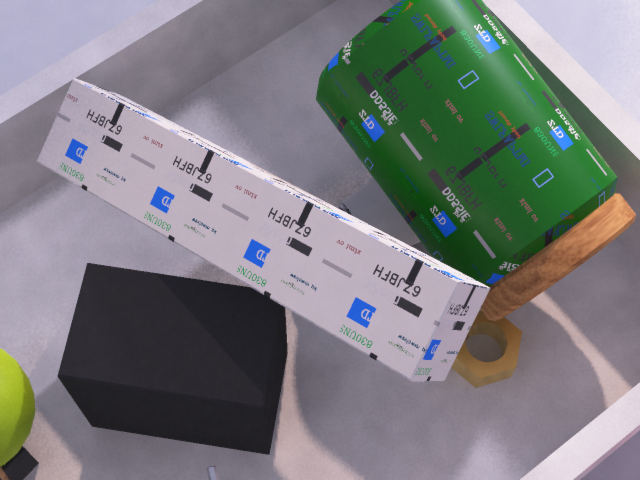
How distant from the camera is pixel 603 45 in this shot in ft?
2.100

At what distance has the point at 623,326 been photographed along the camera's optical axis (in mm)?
568

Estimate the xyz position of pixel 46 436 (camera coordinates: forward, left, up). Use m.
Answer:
(0.543, 0.131, -0.094)

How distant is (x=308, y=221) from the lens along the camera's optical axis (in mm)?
451

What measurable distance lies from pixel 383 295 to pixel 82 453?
0.629 ft

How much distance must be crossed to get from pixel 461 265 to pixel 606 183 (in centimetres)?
7.1

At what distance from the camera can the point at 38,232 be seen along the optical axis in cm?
58.7

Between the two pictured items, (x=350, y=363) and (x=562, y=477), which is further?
(x=350, y=363)

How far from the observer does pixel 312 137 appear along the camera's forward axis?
2.004 feet

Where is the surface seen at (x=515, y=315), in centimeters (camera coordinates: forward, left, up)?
(57.0, -9.9, -3.8)

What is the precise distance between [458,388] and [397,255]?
144 millimetres

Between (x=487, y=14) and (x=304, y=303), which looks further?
(x=487, y=14)

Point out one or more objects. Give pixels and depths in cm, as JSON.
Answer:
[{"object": "box", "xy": [266, 232], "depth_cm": 45.9}]

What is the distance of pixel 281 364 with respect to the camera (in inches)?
20.89

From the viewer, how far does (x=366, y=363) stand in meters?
0.559

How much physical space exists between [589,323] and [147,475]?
0.231 metres

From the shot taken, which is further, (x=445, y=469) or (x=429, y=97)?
(x=445, y=469)

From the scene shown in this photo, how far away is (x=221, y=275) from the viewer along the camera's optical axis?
0.578m
